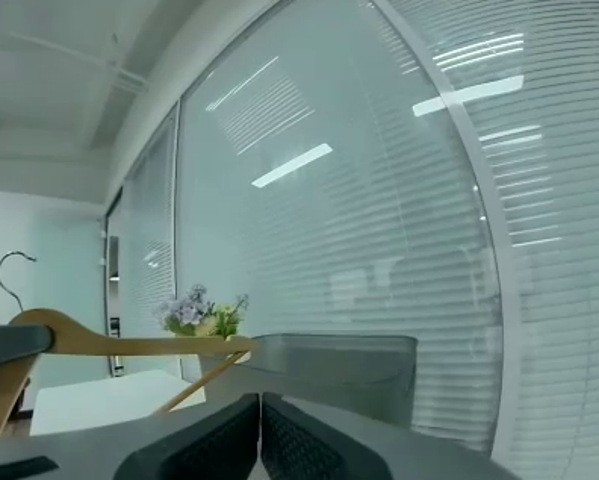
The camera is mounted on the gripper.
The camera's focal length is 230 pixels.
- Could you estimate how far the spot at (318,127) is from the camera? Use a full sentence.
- The camera sees the spot at (318,127) at a depth of 62.2 cm.
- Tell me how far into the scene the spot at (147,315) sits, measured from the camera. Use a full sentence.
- Seen from the camera, the spot at (147,315) lies at a depth of 109.3 cm.
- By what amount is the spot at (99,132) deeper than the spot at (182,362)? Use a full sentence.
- With the spot at (182,362) set to zero depth, the spot at (99,132) sits at 144.2 cm.
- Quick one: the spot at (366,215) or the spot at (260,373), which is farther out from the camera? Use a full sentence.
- Of the two, the spot at (260,373) and the spot at (366,215), the farther is the spot at (366,215).
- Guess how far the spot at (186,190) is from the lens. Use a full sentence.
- Seen from the camera, the spot at (186,190) lies at a depth of 98.2 cm.
